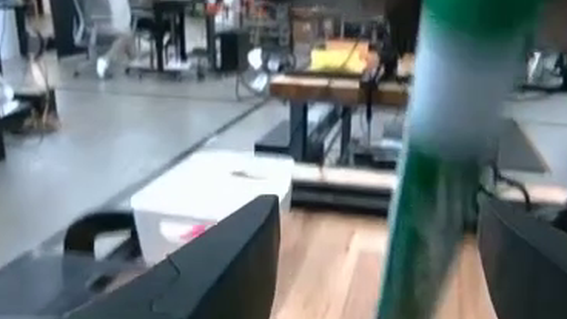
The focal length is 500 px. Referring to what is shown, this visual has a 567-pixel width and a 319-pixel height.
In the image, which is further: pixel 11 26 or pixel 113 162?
pixel 11 26

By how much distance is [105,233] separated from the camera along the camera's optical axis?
0.605 meters

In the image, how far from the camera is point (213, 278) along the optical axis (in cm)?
7.0

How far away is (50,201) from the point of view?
3003 millimetres

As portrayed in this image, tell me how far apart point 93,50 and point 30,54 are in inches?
34.10

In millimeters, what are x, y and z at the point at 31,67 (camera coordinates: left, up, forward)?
(2324, 868, 4901)

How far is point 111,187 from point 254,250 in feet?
10.677

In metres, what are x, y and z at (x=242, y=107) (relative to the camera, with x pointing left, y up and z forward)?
(0.386, 0.520, 4.996)

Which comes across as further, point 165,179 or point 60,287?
point 165,179

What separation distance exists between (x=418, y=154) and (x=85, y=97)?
5.637 m

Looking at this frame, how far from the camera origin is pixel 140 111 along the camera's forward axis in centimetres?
489.8

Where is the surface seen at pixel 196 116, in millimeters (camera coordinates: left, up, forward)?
(790, 405, 4756)

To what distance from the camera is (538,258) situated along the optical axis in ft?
0.253

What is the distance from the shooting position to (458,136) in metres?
0.054

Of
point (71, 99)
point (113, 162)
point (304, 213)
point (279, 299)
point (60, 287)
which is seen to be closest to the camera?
point (60, 287)

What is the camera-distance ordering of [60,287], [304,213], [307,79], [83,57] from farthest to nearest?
[83,57], [307,79], [304,213], [60,287]

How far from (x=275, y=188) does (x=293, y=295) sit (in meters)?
0.159

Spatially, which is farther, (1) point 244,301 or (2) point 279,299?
(2) point 279,299

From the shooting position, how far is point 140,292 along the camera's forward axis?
0.220 ft

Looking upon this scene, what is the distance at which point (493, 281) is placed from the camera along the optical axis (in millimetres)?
95

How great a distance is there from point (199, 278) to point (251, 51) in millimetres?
5738

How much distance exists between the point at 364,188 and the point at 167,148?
3288 millimetres

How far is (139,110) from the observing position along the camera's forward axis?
4959 millimetres
